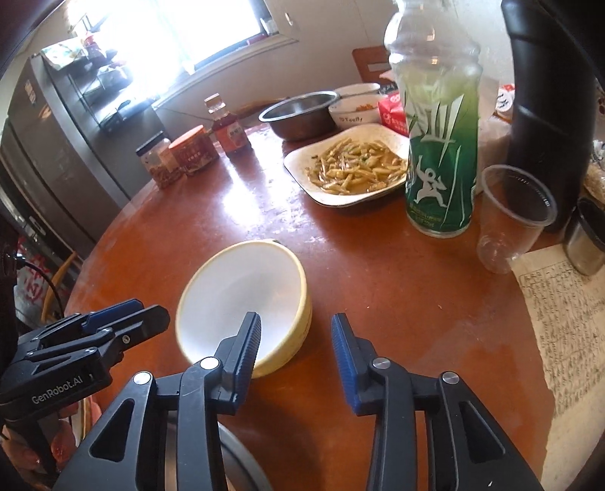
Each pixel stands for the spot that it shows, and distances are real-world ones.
Measured point to point, the spot at pixel 426,81 and the spot at pixel 335,418 are 0.23 m apart.
Going straight from the spot at pixel 359,78 to the spot at pixel 180,257 covers 1.25 m.
The spot at pixel 248,422 is at a depth of 0.15 m.
From the look of it, the spot at pixel 180,257 is 0.30 m from the camera.
Between the spot at pixel 252,231 and the spot at pixel 248,422, the distance is 0.21 m.
The spot at pixel 359,78 has a depth from the camera of 0.93 m.
The camera's distance to the spot at pixel 252,231 is greater than its distance to the spot at pixel 335,418 by 0.15 m.
The spot at pixel 177,203 sits deeper in the scene than the spot at pixel 426,81, by 0.34 m.
